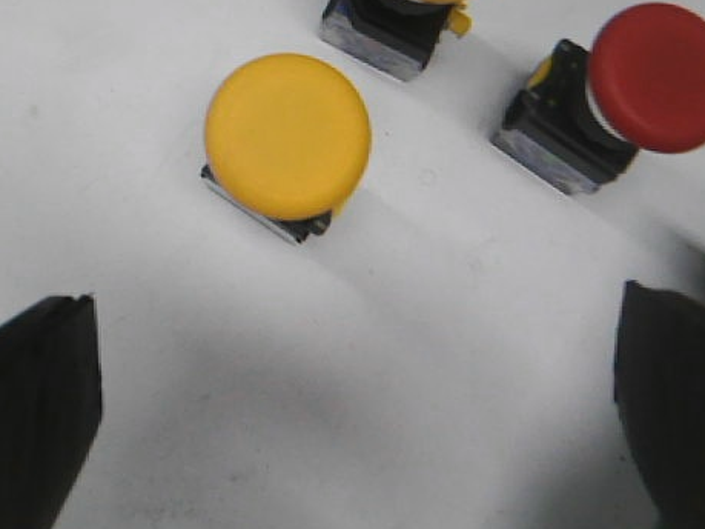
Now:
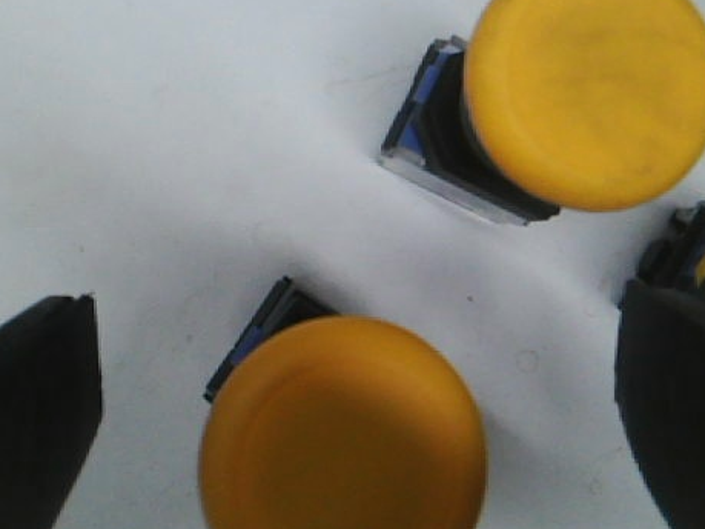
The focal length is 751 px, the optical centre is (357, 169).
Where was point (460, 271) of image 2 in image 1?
[379, 115]
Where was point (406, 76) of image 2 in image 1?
out of view
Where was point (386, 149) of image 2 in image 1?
[324, 19]
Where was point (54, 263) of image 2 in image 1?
[92, 102]
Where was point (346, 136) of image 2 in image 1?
[297, 21]
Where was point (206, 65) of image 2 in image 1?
out of view
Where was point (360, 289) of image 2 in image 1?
hidden
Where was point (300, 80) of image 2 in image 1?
out of view
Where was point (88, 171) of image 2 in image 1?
[116, 40]
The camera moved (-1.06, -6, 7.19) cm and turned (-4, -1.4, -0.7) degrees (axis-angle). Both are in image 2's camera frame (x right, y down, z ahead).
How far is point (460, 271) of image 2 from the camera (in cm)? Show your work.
Match in image 1: (379, 115)
Lens distortion: small
Without the rotation = (379, 115) rotated by (4, 1.4, 0.7) degrees = (399, 62)
Parallax in y = 62 - 271 = -209 px
Pixels from centre = 62 - 169 = -107 px
Depth = (focal length × move down - pixels from centre × move ahead) / parallax = (751 × (-6) - (-107) × 7.19) / (-209) = (-4506 - (-769.33)) / (-209) = -3736.67 / (-209) = 17.9 cm
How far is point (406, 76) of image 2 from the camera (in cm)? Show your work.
Match in image 1: out of view, so can't triangulate
Estimated depth ≈ 18.3 cm
